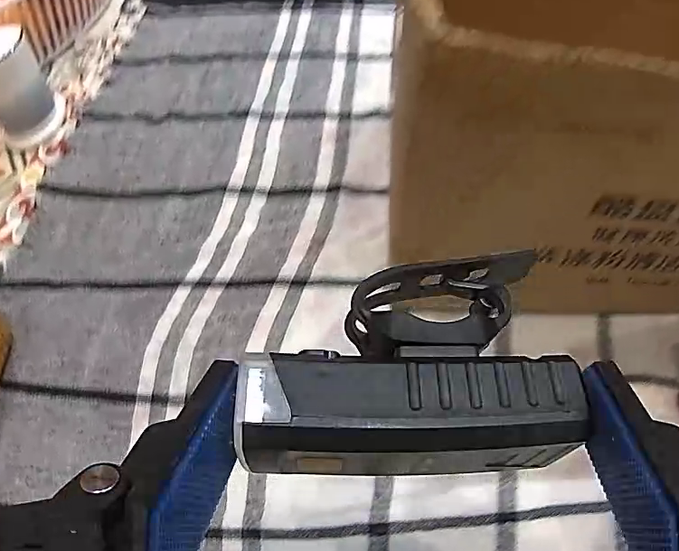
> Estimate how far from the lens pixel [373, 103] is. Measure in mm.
332
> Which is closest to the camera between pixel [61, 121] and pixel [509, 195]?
pixel [509, 195]
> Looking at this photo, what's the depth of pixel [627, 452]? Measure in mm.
84
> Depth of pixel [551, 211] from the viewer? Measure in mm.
182
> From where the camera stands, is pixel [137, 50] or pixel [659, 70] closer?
pixel [659, 70]
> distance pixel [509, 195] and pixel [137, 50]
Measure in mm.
316
